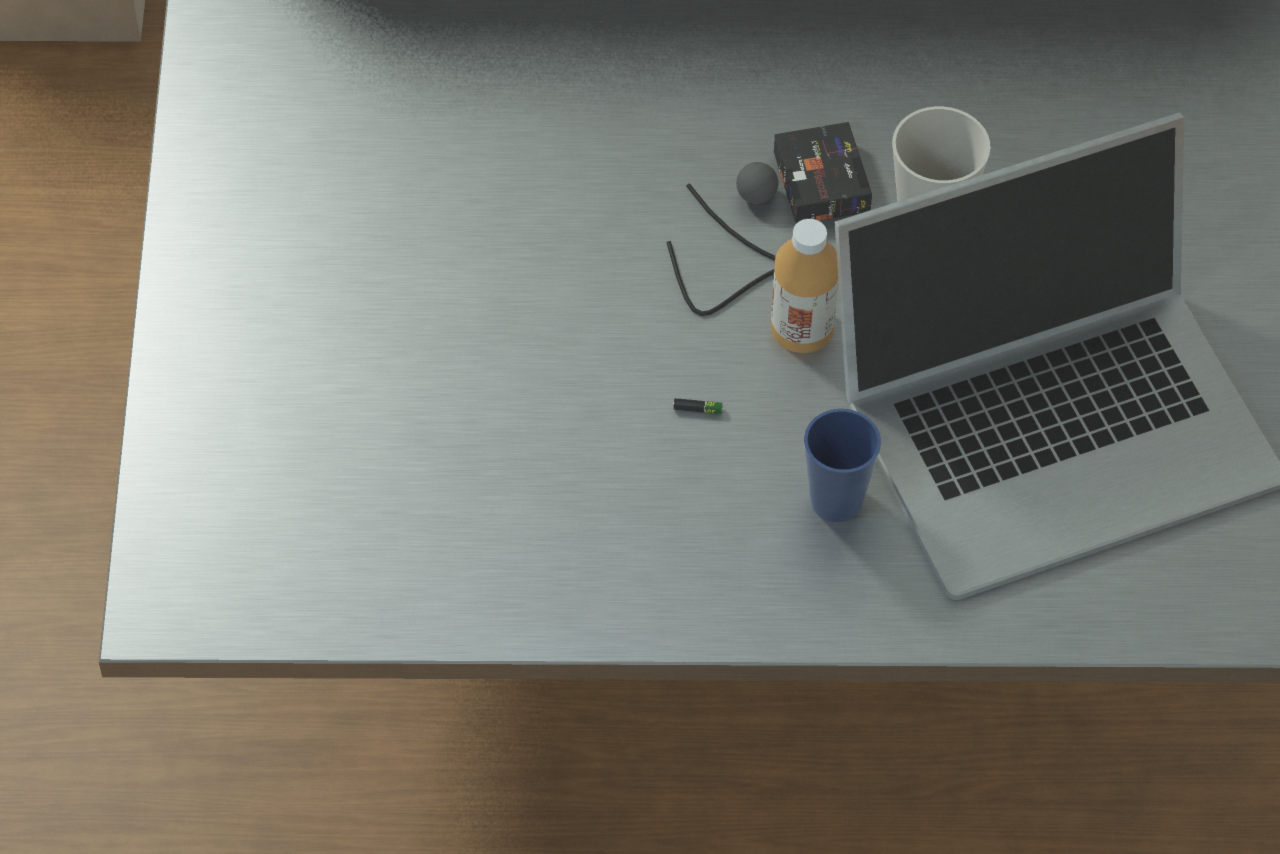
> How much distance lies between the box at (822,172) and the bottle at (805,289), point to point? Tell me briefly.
approx 0.7 ft
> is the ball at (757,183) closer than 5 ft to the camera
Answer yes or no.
No.
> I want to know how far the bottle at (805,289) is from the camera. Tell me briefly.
Roughly 10.1 ft from the viewpoint.
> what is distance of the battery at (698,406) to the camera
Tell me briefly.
Its depth is about 10.2 ft.
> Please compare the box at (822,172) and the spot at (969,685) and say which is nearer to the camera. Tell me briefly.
The box at (822,172) is closer.
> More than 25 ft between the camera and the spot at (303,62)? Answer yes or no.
No.
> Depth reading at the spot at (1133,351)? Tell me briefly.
The spot at (1133,351) sits about 10.3 ft away.
